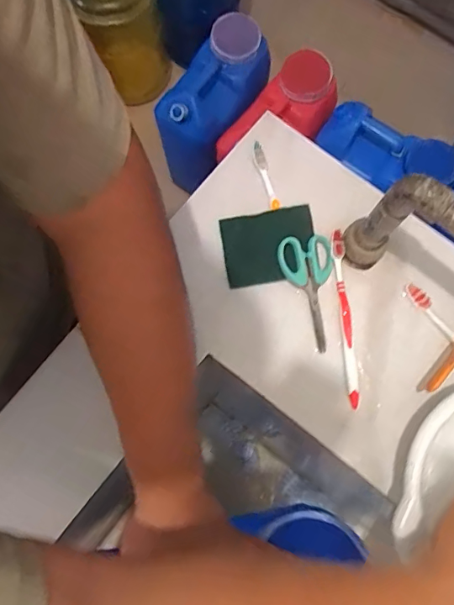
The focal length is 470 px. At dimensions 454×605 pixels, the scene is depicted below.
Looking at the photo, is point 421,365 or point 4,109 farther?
point 421,365

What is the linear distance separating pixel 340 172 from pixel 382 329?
0.19 metres

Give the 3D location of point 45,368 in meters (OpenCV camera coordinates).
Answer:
(-0.193, 0.070, 0.500)

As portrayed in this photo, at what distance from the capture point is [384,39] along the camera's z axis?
1645 mm

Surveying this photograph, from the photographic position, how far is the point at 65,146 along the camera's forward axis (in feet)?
0.89

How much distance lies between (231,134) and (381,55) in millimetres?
967

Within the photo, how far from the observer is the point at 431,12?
1500 millimetres

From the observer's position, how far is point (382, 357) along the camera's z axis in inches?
19.77

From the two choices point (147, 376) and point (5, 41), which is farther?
point (147, 376)

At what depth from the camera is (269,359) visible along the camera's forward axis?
49.9 cm

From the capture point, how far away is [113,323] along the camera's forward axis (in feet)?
1.10

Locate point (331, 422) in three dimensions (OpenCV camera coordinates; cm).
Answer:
(10.7, 12.3, 48.1)

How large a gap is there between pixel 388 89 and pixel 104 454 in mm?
1721

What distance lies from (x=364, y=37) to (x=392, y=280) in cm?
152.5

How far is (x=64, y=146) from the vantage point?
27.2cm

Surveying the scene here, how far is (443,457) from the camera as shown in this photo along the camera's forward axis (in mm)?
441

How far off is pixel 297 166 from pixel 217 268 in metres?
0.16

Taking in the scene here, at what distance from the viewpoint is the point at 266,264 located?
1.654 feet

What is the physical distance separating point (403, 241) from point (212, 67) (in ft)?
2.76

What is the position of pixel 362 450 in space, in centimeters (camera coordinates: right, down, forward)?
(13.8, 15.1, 47.6)

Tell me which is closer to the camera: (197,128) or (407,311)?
(407,311)

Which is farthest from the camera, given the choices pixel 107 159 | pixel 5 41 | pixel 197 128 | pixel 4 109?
pixel 197 128

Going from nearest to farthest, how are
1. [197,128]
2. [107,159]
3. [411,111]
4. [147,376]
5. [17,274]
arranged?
[107,159] < [147,376] < [17,274] < [197,128] < [411,111]
